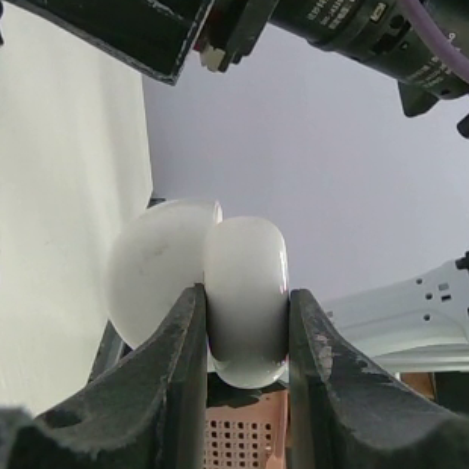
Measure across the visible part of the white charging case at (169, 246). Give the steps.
Physical size ≈ 4.1 cm
Opposite edges: (108, 312), (212, 201)
Apparent size = √((212 − 108)² + (312 − 201)²) = 152 px
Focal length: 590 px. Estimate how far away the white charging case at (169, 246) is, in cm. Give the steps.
Distance from the camera = focal length × physical size / apparent size = 590 × 4.1 / 152 = 15.9 cm
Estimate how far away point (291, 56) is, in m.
0.773
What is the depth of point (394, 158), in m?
0.835
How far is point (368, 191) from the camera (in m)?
0.855
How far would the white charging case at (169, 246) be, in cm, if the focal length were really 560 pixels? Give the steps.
Distance from the camera = focal length × physical size / apparent size = 560 × 4.1 / 152 = 15.1 cm
